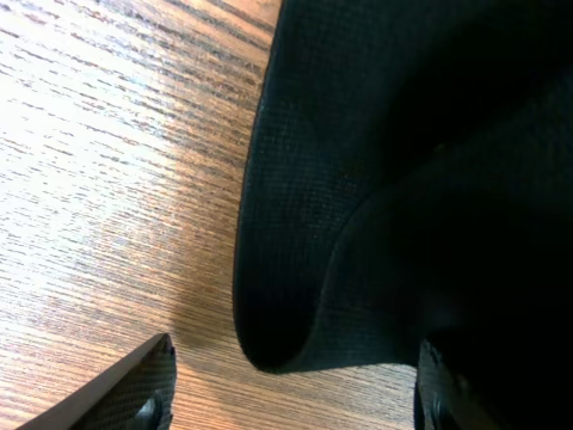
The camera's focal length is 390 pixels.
lateral delta fingertips to the black cloth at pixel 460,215
Answer in a sentence.
For the fingers to line up with the black cloth, the hand should shift 3.4 cm right.
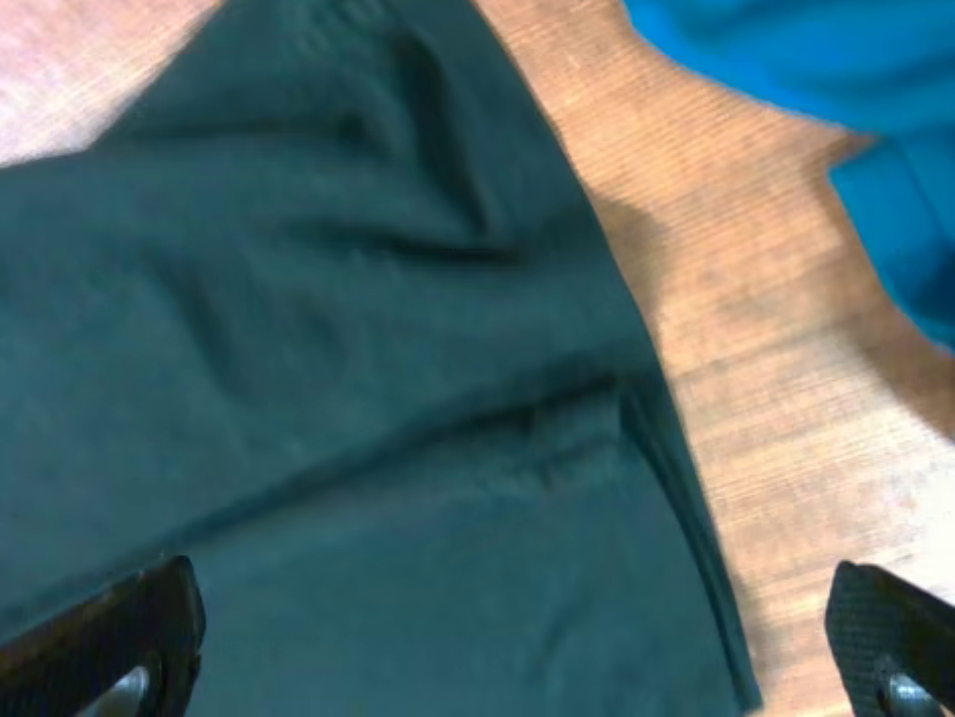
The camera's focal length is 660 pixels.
lateral delta fingertips to the black cloth at pixel 273,356
Answer in a sentence.
For the fingers to line up with the black cloth at pixel 273,356, the hand should shift 8.7 cm left.
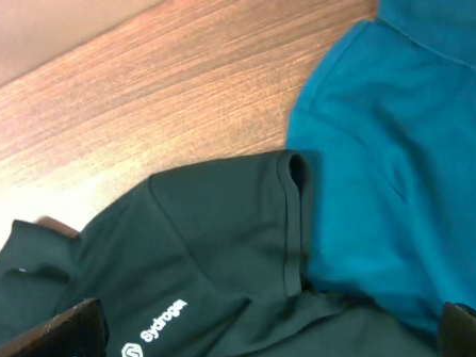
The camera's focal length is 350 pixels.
lateral delta fingertips to the blue shirt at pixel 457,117
Answer in a sentence.
For the fingers to line up with the blue shirt, the hand should shift 16.5 cm right.
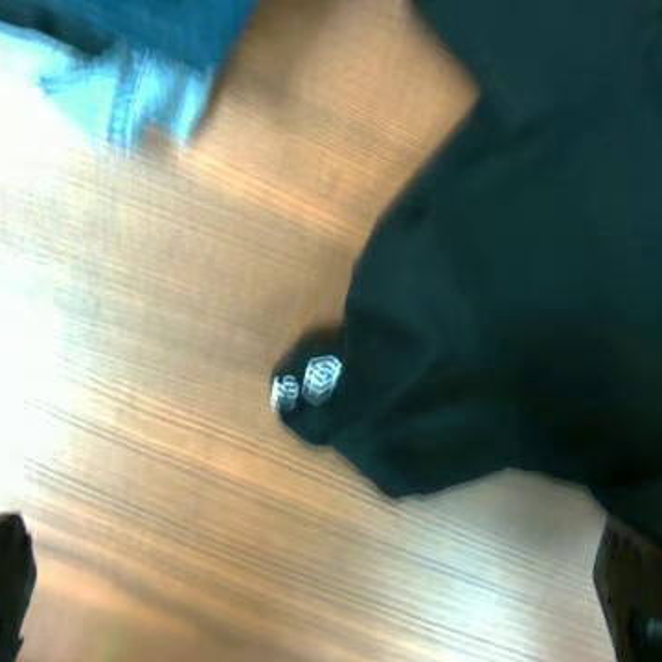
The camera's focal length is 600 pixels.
lateral delta fingertips to the black cloth at pixel 622,331
Answer in a sentence.
For the fingers to line up with the black cloth at pixel 622,331, the hand should shift 16.9 cm right.
